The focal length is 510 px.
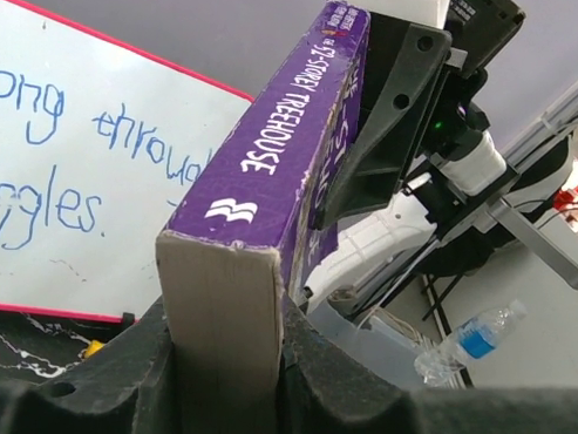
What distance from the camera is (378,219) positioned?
64.9 centimetres

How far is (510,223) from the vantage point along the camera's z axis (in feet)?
2.820

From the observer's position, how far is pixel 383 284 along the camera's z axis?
36.95 inches

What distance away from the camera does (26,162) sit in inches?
18.73

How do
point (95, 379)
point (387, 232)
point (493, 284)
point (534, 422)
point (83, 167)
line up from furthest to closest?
point (493, 284) > point (387, 232) > point (83, 167) > point (95, 379) > point (534, 422)

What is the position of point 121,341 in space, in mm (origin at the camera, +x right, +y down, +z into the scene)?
(-33, 24, 96)

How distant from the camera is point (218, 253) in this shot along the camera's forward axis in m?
0.093

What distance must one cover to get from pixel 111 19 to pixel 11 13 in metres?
0.262

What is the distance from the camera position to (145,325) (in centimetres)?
10.5

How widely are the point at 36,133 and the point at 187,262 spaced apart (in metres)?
0.461

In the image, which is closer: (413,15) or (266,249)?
(266,249)

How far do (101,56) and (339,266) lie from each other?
14.13 inches

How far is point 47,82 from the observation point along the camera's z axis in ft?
1.605

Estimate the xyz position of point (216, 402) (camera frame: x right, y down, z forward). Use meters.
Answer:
(-0.016, 0.040, 0.107)

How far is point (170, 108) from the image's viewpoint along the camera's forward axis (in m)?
0.577

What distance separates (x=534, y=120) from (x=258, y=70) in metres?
0.430

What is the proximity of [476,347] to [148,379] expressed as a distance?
0.935 metres

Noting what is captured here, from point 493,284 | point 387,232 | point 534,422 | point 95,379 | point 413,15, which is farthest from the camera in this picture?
point 493,284

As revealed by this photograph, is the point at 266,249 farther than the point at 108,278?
No

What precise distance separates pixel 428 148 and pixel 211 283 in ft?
1.170

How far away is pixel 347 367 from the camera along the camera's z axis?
85 mm

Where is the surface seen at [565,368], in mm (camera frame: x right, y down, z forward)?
(1323, 733, 2546)

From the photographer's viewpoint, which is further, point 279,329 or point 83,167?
point 83,167
